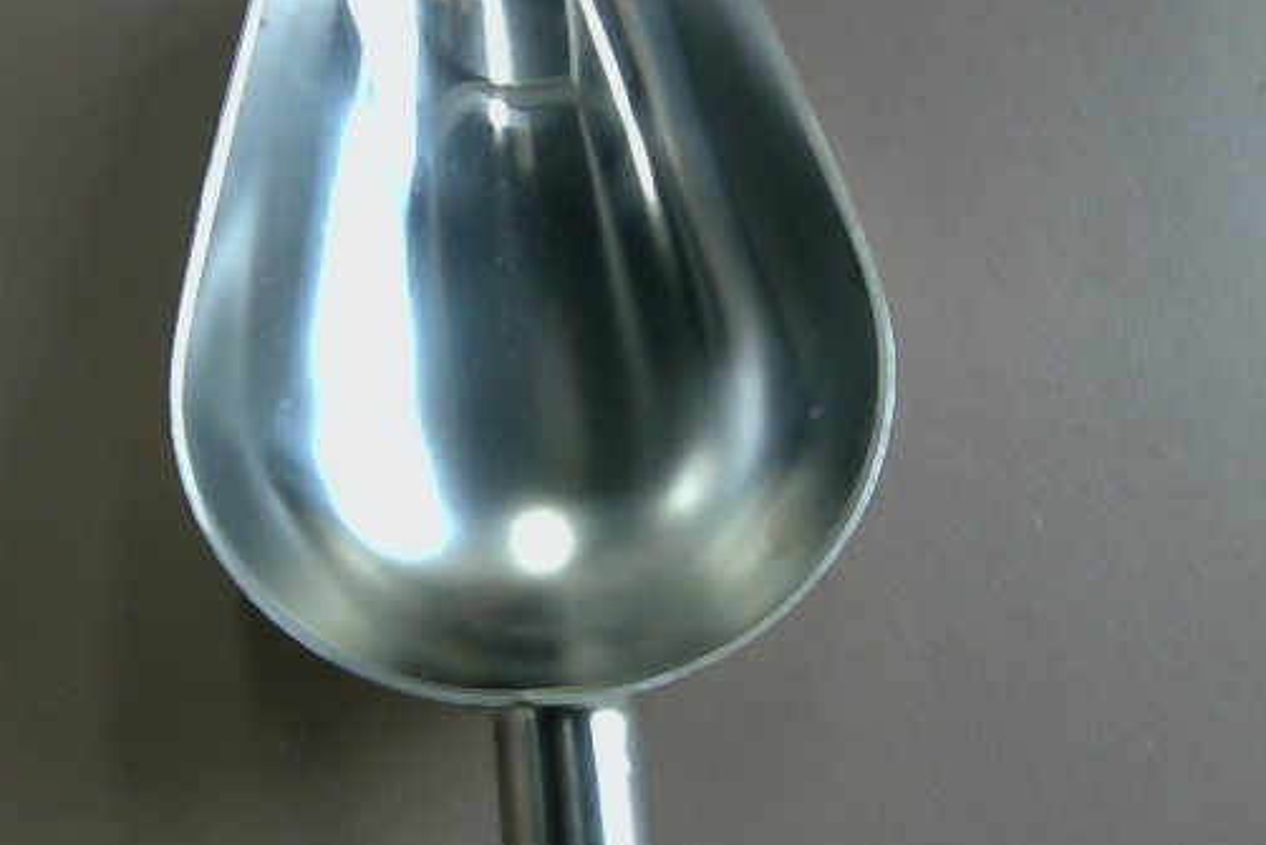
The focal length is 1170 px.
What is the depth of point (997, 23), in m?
0.212
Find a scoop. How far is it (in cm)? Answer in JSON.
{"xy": [533, 356], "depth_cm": 17.5}
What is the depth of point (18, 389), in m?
0.201
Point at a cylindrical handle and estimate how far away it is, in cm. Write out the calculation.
Location: (568, 760)
Endpoints: (506, 832), (641, 821)
Apparent size = √((641 - 506)² + (832 - 821)²) = 135 px
Real size ≈ 1.8 cm
Depth = focal length × real size / apparent size = 1170 × 1.8 / 135 = 15.6 cm
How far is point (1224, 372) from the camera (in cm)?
19.7
